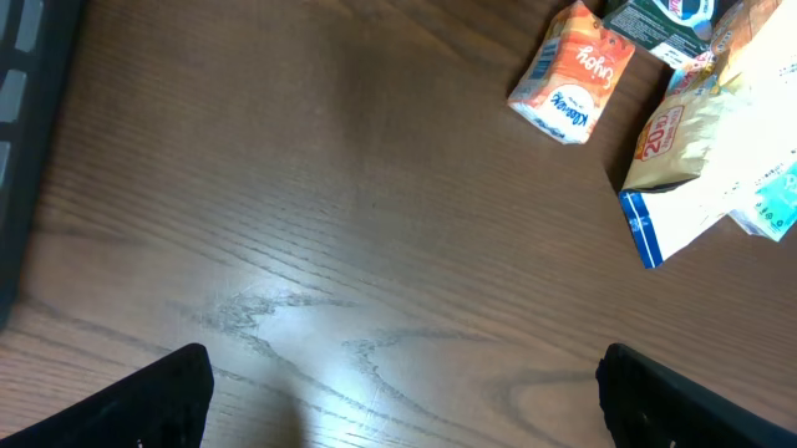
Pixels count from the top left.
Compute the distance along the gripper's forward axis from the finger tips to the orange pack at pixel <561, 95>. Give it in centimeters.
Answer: The orange pack at pixel <561, 95>: 18.6 cm.
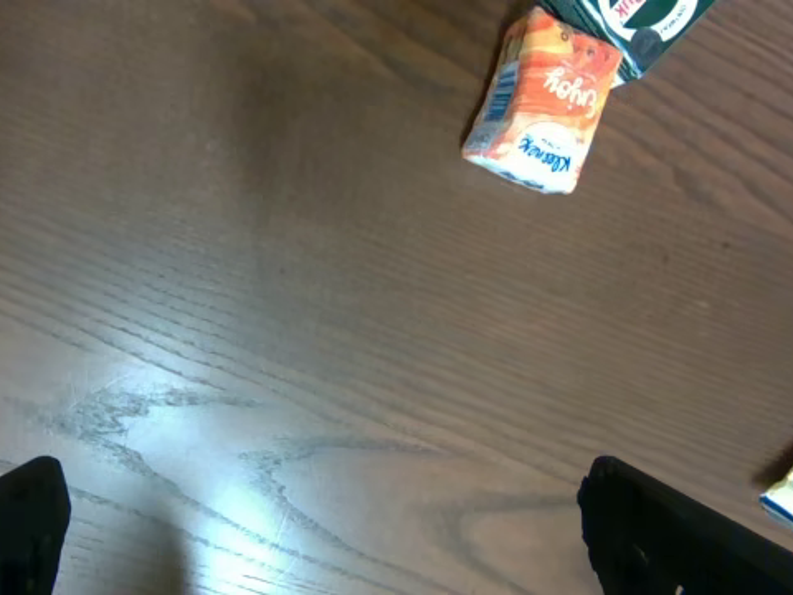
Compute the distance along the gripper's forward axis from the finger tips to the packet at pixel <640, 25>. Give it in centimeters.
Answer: The packet at pixel <640, 25>: 21.5 cm.
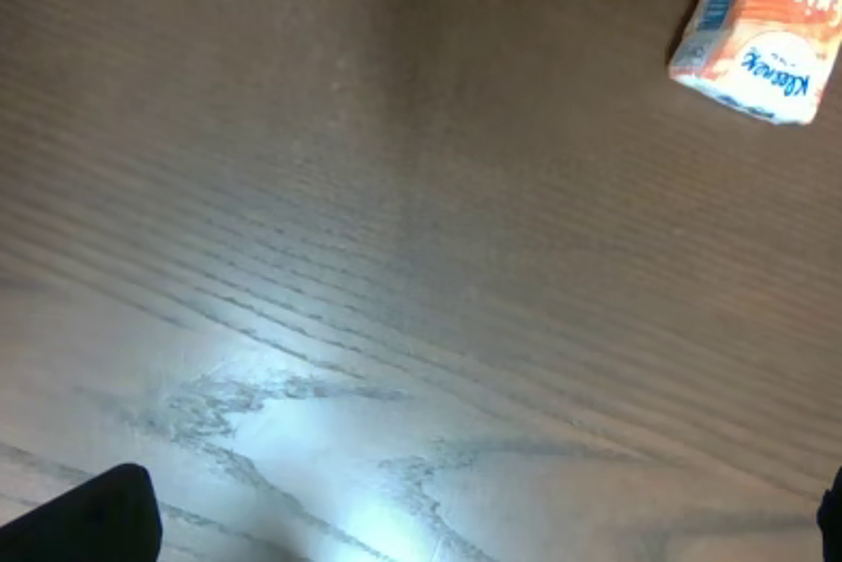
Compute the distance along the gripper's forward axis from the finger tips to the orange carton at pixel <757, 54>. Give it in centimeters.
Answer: The orange carton at pixel <757, 54>: 18.8 cm.
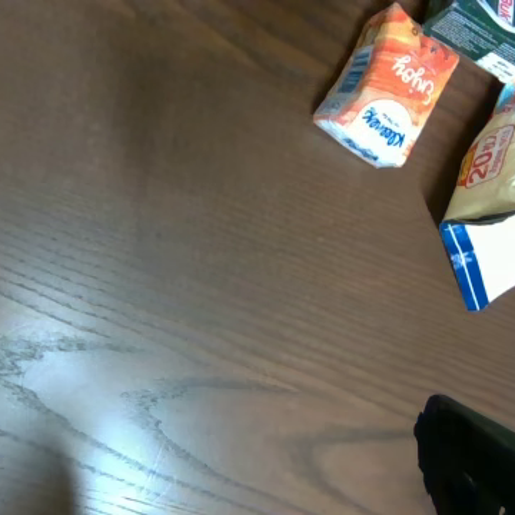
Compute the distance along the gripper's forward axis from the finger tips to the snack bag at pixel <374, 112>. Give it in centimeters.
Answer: The snack bag at pixel <374, 112>: 18.6 cm.
